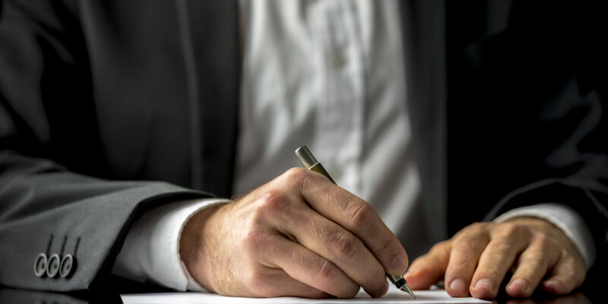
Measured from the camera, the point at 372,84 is 93 cm away.
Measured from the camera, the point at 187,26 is 88 cm away.
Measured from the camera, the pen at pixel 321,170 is 62 cm away.
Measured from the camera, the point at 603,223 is 78 cm away.
